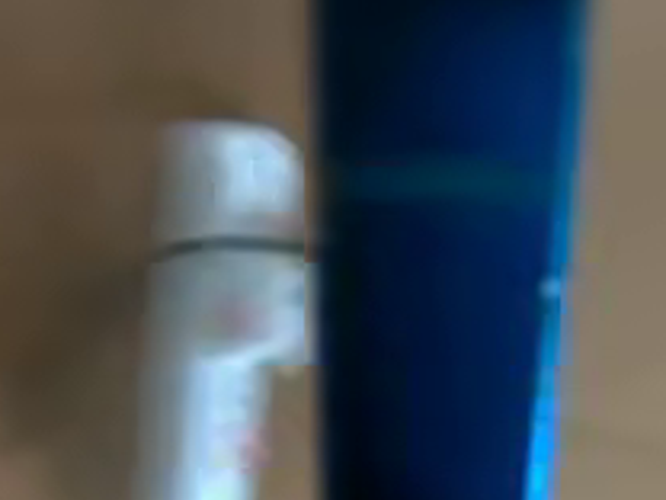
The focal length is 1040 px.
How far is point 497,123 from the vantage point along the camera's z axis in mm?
49

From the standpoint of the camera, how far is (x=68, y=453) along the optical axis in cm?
44.2

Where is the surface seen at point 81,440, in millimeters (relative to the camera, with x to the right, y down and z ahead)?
(-107, 82, 451)

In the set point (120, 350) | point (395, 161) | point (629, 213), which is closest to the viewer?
point (395, 161)

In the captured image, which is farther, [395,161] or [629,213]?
[629,213]

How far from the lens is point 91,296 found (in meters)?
0.446

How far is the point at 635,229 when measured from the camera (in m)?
0.864

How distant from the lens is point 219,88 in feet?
1.819

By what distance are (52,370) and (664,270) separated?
58.7 centimetres

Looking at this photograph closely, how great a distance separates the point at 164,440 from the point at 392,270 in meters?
0.465

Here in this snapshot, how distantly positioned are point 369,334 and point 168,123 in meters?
0.456

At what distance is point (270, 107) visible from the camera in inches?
25.11

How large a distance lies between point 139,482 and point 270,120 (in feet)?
0.786

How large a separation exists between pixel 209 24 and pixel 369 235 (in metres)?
0.496

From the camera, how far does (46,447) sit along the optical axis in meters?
0.421

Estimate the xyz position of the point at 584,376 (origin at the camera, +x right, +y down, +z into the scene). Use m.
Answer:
(0.219, 0.110, 0.884)

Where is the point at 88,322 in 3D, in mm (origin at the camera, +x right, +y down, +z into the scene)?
(-102, 31, 445)

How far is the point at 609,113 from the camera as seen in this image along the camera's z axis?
2.845 ft

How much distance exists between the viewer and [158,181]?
19.56 inches

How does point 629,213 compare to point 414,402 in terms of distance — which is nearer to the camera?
point 414,402

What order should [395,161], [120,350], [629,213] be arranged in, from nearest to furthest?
[395,161] → [120,350] → [629,213]
